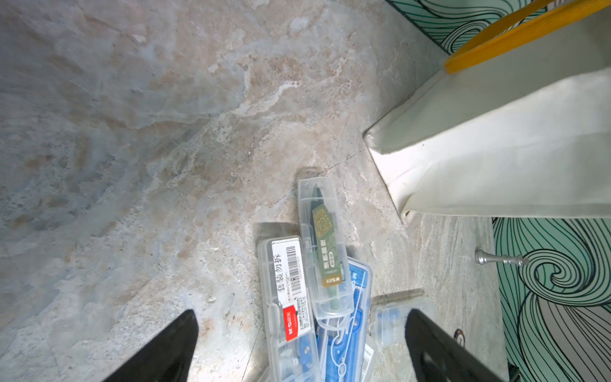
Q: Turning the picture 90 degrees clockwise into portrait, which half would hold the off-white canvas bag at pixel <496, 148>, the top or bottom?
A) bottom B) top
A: A
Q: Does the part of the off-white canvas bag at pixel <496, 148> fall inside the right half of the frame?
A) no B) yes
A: B
